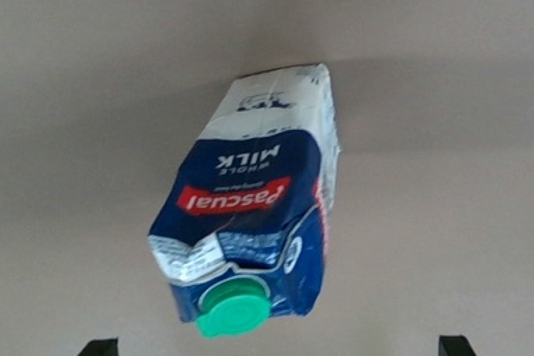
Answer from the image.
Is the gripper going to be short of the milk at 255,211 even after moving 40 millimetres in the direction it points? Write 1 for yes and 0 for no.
1
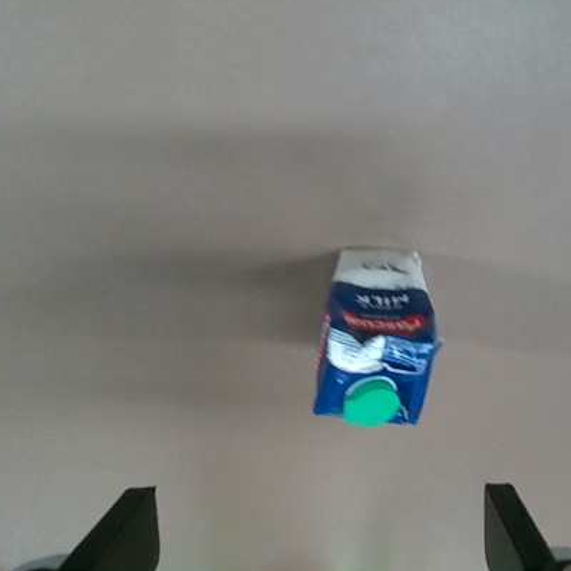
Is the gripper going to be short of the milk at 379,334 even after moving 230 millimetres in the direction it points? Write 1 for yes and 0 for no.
0
